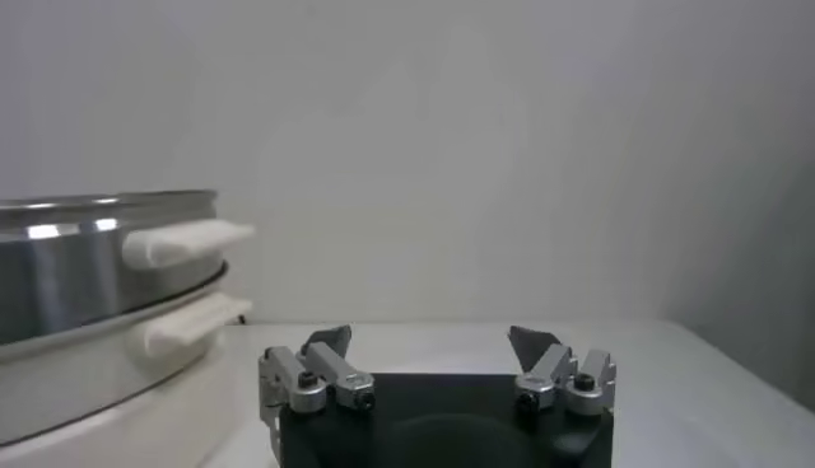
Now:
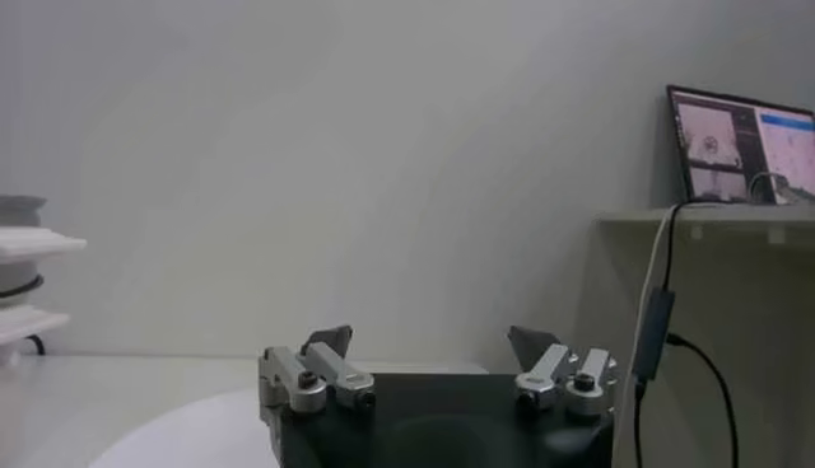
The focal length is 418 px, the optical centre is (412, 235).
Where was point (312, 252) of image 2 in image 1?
[465, 210]
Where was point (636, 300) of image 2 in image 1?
out of view
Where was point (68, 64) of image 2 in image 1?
[220, 59]
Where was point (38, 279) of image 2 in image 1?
[225, 265]
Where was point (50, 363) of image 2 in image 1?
[249, 332]
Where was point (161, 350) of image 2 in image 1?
[334, 318]
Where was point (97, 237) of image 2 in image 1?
[267, 217]
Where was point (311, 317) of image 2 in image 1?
[471, 279]
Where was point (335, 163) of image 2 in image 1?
[479, 108]
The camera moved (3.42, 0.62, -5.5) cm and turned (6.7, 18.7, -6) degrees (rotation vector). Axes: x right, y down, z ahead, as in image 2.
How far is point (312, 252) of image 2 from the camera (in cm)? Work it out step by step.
Same point in image 1: (465, 210)
Lens distortion: small
Corrected for the turn = (465, 210) rotated by (-6.7, -18.7, 6) degrees = (327, 258)
Disparity in x = 327 - 312 = 15 px
Pixels from centre = 327 - 412 = -85 px
Depth = (focal length * move right - pixels from centre * move ahead) / disparity = (418 * 3.42 - (-85) * (-5.5)) / 15 = (1429.56 - 467.5) / 15 = 962.06 / 15 = 64.1 cm
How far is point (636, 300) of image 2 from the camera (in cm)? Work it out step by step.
Same point in image 1: out of view, so can't triangulate
Depth by eye ≈ 78.5 cm
